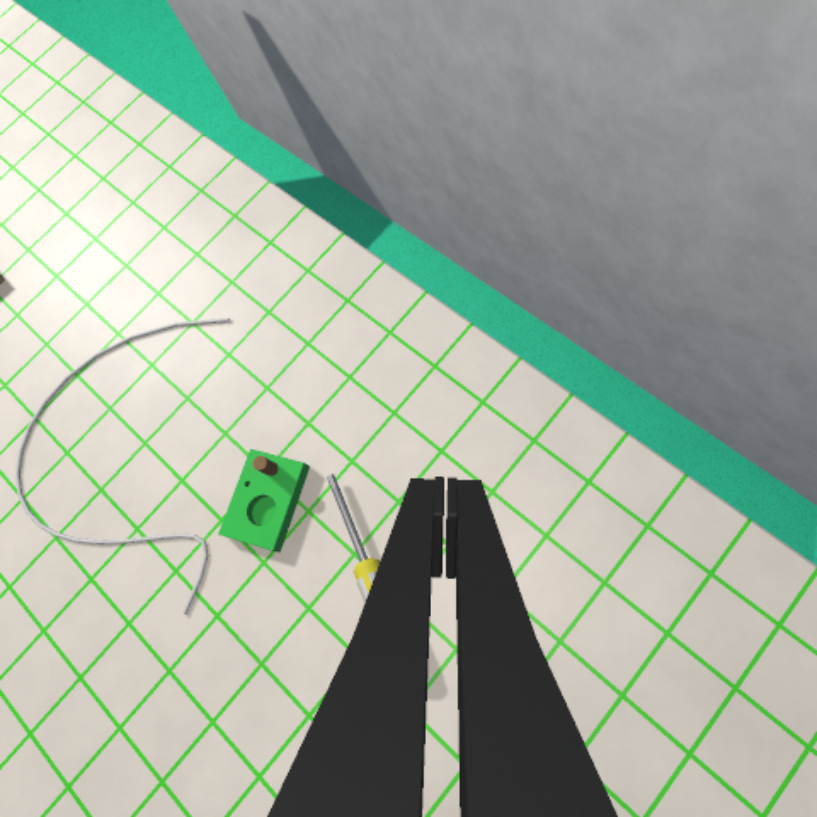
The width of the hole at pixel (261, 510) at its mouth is 0.9 inches.
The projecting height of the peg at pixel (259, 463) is 0.8 inches.
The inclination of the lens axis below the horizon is 68°.
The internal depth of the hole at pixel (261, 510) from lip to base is 0.3 inches.
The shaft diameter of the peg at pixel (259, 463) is 0.4 inches.
